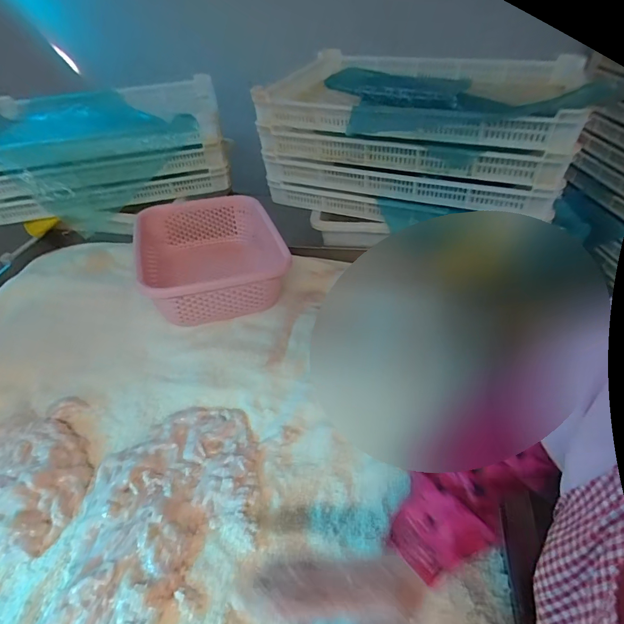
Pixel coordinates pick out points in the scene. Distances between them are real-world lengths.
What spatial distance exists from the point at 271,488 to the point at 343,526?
0.325ft

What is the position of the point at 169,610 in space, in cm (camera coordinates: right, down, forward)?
(-14.2, 29.7, 37.7)

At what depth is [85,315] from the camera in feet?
2.33

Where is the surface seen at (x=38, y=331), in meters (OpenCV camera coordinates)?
(-0.480, 0.034, 0.666)

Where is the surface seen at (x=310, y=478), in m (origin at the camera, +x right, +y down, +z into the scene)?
(-0.002, 0.218, 0.499)

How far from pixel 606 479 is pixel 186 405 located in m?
0.50

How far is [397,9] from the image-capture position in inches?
25.50

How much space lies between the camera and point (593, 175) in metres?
1.20

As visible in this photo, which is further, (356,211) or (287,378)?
(356,211)

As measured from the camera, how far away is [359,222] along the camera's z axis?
0.82 meters

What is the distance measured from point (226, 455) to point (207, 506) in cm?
6.7

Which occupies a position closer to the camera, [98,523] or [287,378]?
[98,523]

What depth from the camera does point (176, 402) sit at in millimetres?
573

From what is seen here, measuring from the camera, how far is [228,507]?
0.46m

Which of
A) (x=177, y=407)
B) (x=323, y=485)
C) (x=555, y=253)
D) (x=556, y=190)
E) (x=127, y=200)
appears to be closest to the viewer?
(x=323, y=485)

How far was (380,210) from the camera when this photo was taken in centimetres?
79.4

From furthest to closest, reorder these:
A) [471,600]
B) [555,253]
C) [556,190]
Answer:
[555,253]
[556,190]
[471,600]

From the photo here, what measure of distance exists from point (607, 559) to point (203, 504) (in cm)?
39.9

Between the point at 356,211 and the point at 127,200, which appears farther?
the point at 127,200

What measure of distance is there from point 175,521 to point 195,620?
0.10 metres

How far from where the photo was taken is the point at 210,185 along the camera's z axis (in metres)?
0.96

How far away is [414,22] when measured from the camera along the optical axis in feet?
2.38

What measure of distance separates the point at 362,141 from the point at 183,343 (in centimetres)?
48.4
